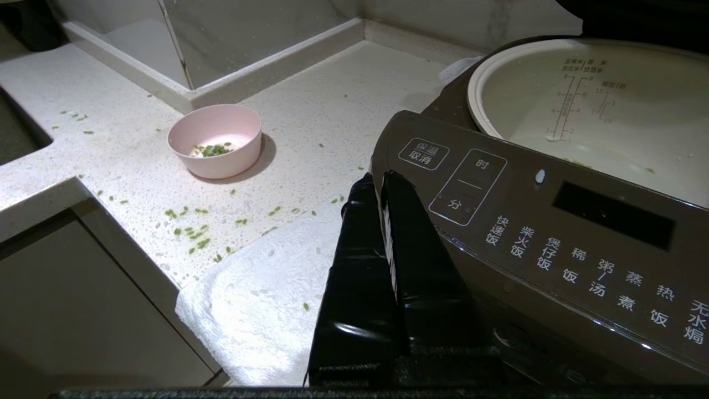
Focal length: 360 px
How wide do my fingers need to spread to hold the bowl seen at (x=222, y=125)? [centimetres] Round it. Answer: roughly 12 centimetres
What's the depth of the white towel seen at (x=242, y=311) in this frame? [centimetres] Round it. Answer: roughly 32 centimetres
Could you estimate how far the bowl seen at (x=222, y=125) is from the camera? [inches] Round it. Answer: roughly 20 inches
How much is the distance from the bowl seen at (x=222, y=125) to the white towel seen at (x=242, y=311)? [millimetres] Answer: roughly 288 millimetres
